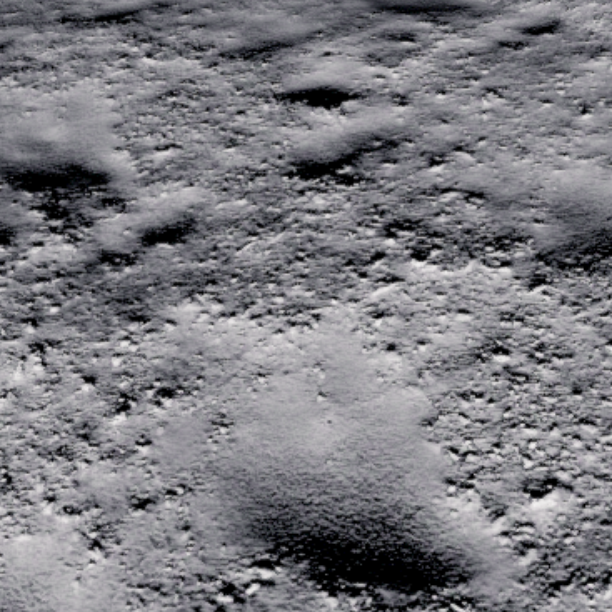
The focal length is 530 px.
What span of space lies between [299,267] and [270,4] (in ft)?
14.4

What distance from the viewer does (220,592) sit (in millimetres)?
2439

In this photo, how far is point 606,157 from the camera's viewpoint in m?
3.92

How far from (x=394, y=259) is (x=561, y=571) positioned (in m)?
2.15

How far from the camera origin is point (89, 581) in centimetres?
261

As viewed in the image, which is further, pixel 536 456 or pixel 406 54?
pixel 406 54

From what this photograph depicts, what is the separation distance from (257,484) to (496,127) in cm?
342

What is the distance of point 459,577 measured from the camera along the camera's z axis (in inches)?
88.8

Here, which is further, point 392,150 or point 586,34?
point 586,34

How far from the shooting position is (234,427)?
3008 millimetres

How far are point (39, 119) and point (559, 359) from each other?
5.19 metres

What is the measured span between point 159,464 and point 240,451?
457mm

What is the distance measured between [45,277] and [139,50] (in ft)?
10.6

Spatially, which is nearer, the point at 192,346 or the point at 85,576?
the point at 85,576

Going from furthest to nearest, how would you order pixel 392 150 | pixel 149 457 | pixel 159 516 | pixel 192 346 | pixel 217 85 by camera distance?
1. pixel 217 85
2. pixel 392 150
3. pixel 192 346
4. pixel 149 457
5. pixel 159 516

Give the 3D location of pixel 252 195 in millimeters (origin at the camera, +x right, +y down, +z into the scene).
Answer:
(-389, -821, 4389)

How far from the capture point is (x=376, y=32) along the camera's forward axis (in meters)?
5.82

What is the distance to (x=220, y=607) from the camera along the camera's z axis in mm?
2395

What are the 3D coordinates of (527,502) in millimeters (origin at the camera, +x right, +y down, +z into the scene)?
(1087, 966, 2406)

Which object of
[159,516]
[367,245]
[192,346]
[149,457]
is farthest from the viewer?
[367,245]

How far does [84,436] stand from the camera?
317cm

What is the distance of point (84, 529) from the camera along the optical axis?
279cm

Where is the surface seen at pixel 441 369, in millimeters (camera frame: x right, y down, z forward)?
(784, 374, 2985)
